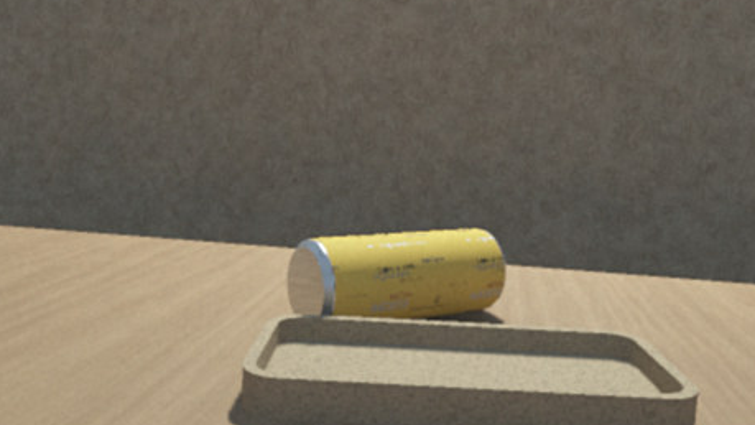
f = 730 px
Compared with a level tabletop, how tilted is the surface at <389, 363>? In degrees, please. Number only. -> 0
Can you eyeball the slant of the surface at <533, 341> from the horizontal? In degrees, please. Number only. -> 90
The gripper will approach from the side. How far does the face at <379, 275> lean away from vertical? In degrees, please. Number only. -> 19
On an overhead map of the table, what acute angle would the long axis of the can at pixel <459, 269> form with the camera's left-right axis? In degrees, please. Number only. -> 33
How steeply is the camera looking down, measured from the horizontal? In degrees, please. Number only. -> 7
